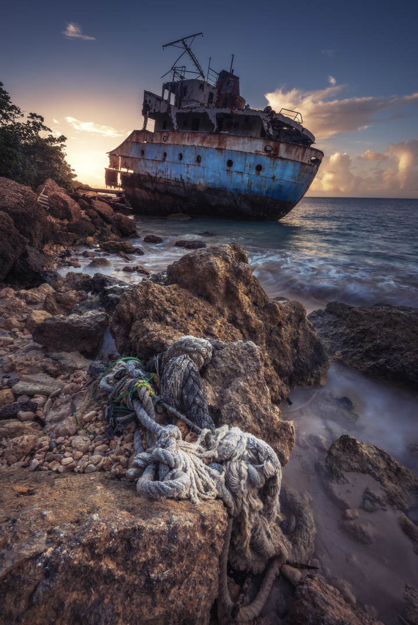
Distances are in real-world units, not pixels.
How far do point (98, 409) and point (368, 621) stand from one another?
78.0 inches

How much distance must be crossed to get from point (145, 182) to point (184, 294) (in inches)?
735

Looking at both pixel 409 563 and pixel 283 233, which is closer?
pixel 409 563

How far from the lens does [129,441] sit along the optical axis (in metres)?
1.74

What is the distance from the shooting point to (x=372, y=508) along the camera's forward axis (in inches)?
84.1

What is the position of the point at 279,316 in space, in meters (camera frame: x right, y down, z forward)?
(0.81, 0.04, 3.16)

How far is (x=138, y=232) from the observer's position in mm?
14156

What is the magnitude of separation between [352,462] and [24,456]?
8.30 ft

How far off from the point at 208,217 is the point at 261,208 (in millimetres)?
3893

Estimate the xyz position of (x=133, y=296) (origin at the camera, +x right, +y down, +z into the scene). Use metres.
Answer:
(-0.72, -0.15, 2.61)

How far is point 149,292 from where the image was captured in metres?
2.64

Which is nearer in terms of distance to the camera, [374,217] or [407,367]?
[407,367]

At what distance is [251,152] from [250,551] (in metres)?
17.2

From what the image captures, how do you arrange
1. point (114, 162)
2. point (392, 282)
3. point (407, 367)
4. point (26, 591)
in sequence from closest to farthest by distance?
1. point (26, 591)
2. point (407, 367)
3. point (392, 282)
4. point (114, 162)

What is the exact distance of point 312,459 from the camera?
2562mm

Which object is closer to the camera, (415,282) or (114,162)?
(415,282)

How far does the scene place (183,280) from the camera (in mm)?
3082

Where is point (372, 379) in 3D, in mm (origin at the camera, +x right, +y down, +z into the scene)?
(2149, 888, 3584)

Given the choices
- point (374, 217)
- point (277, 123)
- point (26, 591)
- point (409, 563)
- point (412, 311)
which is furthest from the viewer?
point (374, 217)

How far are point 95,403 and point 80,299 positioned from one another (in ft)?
9.92

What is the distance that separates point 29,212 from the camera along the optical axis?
5816 millimetres

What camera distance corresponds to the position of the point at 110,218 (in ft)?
42.7

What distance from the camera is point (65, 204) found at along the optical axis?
11219mm
